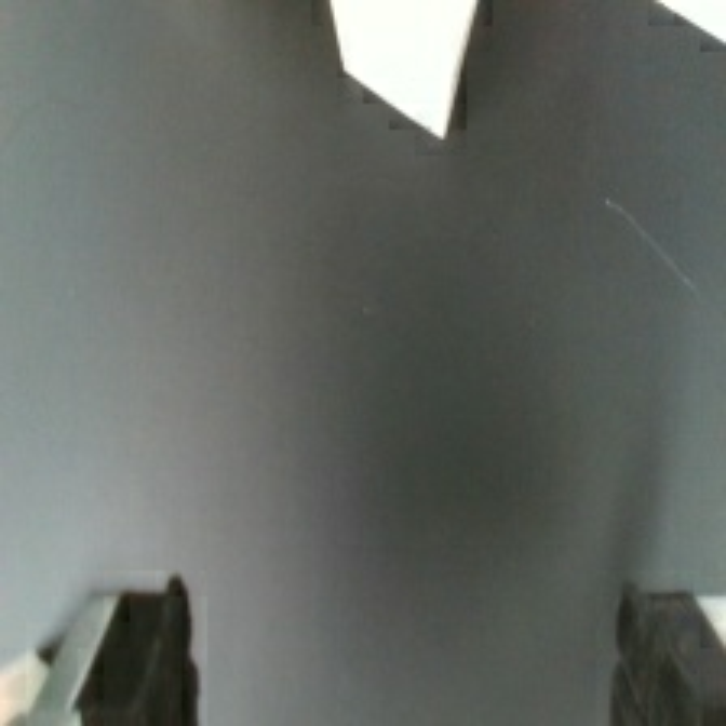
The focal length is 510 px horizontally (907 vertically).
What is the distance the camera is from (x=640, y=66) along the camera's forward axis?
0.449 feet

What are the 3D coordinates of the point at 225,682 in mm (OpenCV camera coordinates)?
(-39, 50, 141)

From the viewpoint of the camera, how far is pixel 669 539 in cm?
13.3

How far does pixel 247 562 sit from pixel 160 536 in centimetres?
2.5

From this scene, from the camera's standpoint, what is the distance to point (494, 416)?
0.452 feet

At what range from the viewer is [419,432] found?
13.9cm

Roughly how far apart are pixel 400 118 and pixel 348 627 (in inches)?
3.14

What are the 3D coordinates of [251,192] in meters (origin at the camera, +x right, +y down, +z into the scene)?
(-0.033, -0.026, 0.144)

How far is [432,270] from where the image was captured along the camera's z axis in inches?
5.50

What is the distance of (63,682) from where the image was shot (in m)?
0.067

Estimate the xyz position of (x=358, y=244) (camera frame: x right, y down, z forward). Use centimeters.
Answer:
(-0.3, -1.8, 14.1)

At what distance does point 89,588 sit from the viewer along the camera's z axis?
0.145 m

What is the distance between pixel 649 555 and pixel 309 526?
90 millimetres

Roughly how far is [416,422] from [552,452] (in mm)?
36

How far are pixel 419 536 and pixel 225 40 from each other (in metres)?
0.095

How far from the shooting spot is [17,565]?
14.7 centimetres

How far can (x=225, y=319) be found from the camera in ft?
0.473

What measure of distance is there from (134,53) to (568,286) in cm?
12.7
